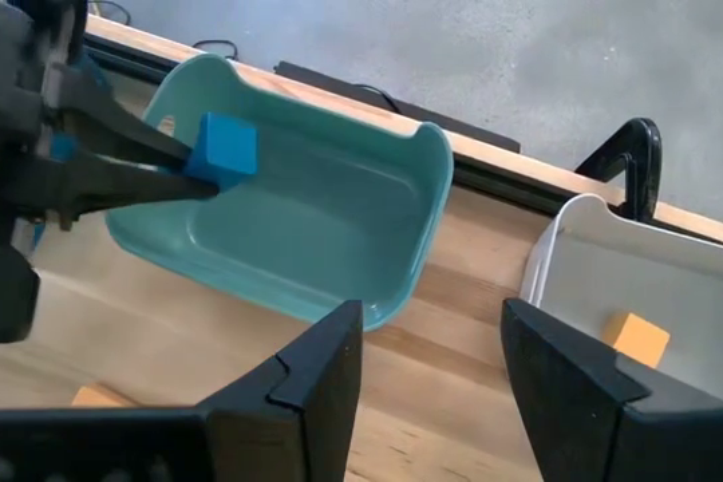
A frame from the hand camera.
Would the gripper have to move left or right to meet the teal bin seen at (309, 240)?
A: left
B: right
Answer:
A
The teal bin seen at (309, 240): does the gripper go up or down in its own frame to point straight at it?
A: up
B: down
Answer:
B
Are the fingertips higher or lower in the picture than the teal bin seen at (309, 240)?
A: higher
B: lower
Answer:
B
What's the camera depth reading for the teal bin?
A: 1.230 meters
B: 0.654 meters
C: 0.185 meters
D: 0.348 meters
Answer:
D
